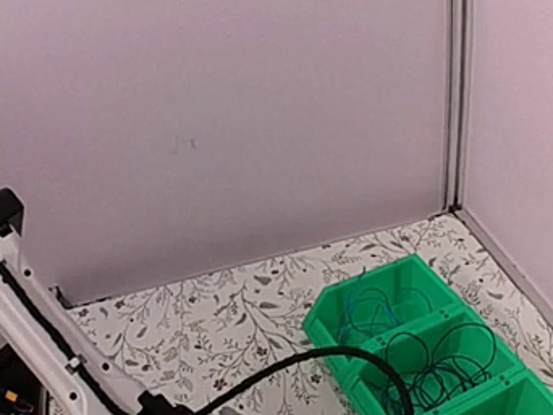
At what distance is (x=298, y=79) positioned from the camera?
0.824 meters

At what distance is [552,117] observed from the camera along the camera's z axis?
654mm

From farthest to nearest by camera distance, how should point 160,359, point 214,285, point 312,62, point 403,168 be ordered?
1. point 403,168
2. point 214,285
3. point 312,62
4. point 160,359

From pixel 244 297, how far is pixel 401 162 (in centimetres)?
36.0

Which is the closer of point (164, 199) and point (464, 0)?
point (464, 0)

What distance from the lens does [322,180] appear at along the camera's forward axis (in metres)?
0.925

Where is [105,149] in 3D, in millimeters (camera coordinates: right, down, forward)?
(-260, -91, 812)

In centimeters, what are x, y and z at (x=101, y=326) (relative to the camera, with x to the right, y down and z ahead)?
(-27.6, 18.2, 81.9)

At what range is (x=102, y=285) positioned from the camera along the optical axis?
3.071 feet

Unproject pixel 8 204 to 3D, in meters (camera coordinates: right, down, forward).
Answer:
(-0.212, -0.006, 0.404)

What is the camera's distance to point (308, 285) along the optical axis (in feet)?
2.759

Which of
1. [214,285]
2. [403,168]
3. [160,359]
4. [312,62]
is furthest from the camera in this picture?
[403,168]

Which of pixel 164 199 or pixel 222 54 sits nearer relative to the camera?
pixel 222 54

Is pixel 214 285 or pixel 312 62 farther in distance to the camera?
pixel 214 285

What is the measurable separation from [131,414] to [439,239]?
2.113ft

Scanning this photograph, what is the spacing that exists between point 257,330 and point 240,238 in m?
0.218

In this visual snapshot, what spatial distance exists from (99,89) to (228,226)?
319 millimetres

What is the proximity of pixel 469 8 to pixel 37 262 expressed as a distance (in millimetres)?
817

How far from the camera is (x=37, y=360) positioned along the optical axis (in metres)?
0.368

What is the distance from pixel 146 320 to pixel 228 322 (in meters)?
0.133

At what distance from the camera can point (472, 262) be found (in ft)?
2.721

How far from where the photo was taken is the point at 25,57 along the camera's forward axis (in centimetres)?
71.1

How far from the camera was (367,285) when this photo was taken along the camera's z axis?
72.7 cm
